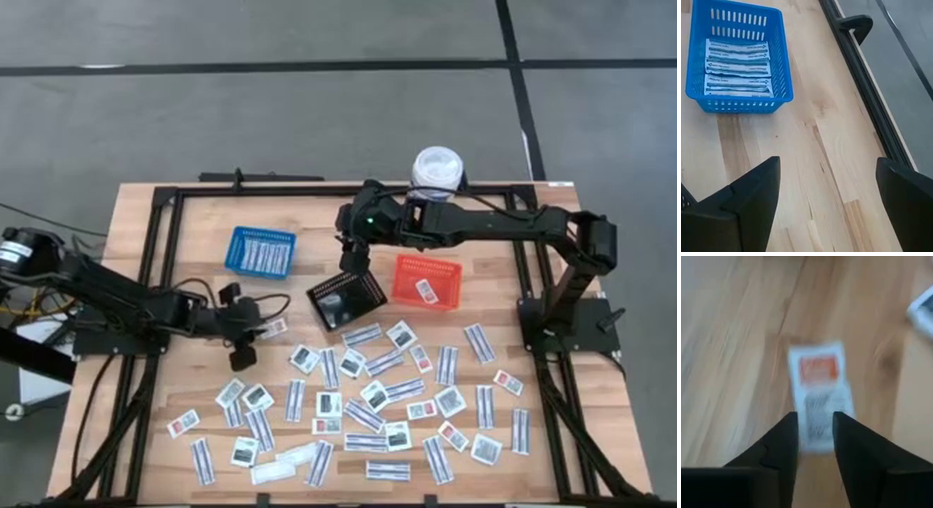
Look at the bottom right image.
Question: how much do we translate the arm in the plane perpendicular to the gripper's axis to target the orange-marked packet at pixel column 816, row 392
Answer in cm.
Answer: right: 0.2cm; up: 0.7cm

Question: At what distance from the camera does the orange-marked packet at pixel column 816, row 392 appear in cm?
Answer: 12.8cm

